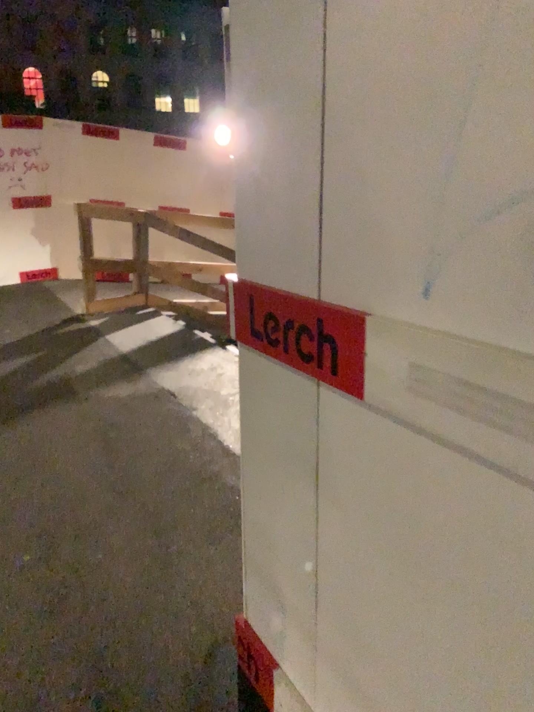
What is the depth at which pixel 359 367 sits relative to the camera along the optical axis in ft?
3.38

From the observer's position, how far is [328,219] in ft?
3.43

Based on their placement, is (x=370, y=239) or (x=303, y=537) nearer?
(x=370, y=239)

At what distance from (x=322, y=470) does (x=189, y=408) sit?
245 centimetres

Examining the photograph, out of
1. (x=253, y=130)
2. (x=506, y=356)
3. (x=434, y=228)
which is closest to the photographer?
(x=506, y=356)

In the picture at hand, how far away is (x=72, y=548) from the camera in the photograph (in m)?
2.27

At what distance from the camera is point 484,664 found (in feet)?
2.81

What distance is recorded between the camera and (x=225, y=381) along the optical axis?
4012mm

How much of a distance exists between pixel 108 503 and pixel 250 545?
1159 mm

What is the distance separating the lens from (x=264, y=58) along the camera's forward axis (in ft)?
3.76

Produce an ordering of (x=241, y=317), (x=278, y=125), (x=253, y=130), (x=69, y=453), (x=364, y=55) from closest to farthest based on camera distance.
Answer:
(x=364, y=55) → (x=278, y=125) → (x=253, y=130) → (x=241, y=317) → (x=69, y=453)

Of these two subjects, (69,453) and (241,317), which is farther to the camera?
(69,453)

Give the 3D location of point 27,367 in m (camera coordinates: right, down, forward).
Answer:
(-1.76, 0.14, 4.41)

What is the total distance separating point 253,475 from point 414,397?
81 centimetres

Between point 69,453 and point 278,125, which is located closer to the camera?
point 278,125

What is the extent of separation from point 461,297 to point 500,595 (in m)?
0.41

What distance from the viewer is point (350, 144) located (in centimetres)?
96

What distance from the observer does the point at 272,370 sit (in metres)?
1.30

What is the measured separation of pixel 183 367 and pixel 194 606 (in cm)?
249

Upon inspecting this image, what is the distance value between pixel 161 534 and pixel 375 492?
1.52 metres

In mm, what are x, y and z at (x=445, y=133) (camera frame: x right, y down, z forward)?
(235, -281, 781)

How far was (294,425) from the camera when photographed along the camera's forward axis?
4.13 ft

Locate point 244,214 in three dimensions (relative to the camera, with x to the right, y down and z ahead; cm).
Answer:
(-5, -30, 132)
